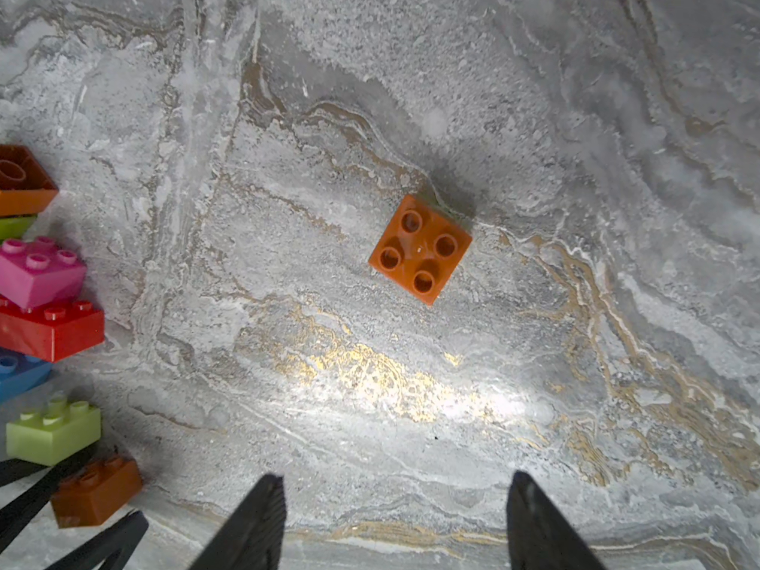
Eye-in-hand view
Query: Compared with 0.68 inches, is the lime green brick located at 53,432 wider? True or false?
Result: True.
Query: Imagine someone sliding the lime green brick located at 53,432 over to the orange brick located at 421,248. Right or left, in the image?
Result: Right.
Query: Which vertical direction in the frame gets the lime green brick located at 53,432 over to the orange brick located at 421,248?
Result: Up.
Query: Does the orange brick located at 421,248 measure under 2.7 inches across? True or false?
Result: True.
